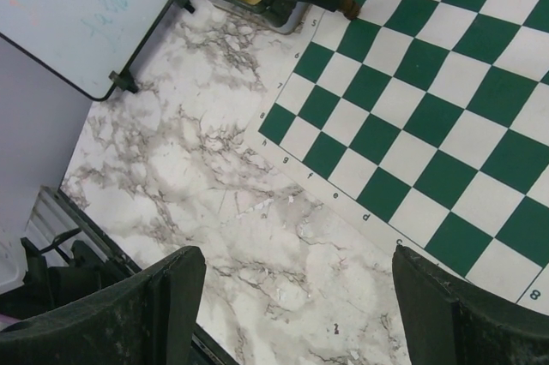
Lateral shift needed to align the end effector with the board at (463,116)?
a) 13 cm left
b) 13 cm right

b

what's the forward distance to the board at (463,116) from the fingertips along the approach axis
a) 64 cm
b) 41 cm
c) 26 cm
d) 16 cm

d

